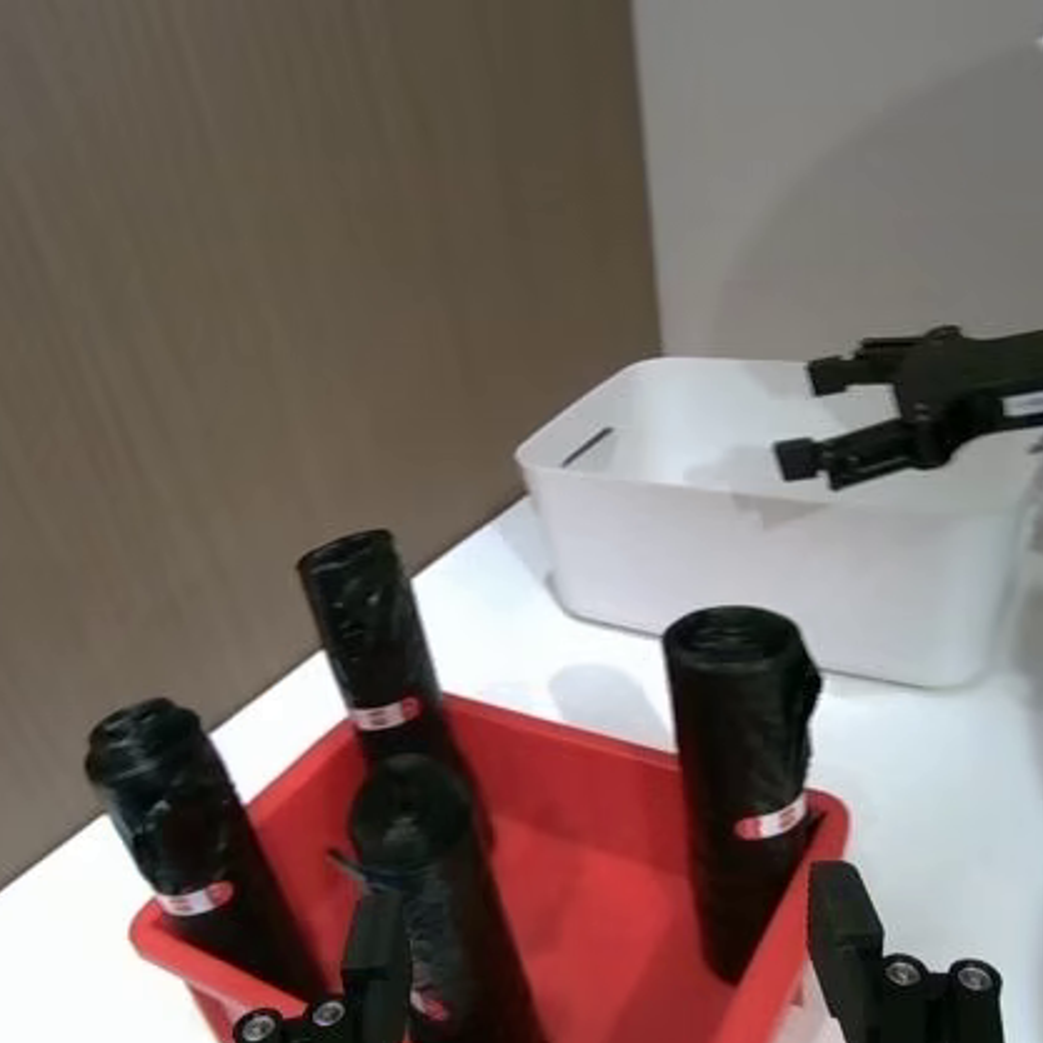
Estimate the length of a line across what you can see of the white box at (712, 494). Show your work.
Physical span ~ 29.1 cm
Edges: (516, 453), (1018, 560)
Span in pixels = sqrt((1018 - 516)**2 + (560 - 453)**2) = 513 px
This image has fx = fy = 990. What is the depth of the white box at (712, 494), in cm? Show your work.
Depth = focal length * physical span / span in pixels = 990 * 29.1 / 513 = 56.2 cm
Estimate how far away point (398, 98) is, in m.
0.64
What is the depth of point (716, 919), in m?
0.38
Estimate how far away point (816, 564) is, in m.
0.52
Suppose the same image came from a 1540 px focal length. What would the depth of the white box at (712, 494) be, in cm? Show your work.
Depth = focal length * physical span / span in pixels = 1540 * 29.1 / 513 = 87.4 cm
